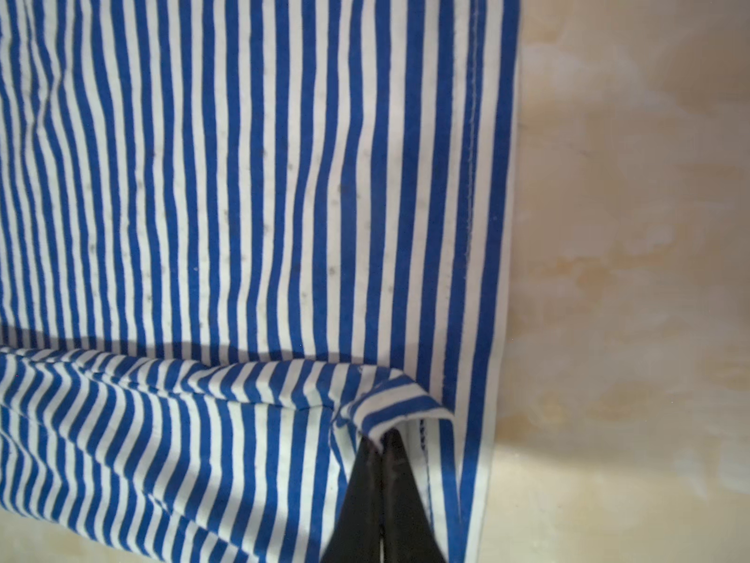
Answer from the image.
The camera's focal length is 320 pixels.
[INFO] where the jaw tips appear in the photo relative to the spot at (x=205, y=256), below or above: below
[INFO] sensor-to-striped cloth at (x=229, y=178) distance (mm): 112
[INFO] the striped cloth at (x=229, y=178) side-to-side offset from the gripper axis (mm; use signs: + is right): -53
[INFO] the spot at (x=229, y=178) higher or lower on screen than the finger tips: higher
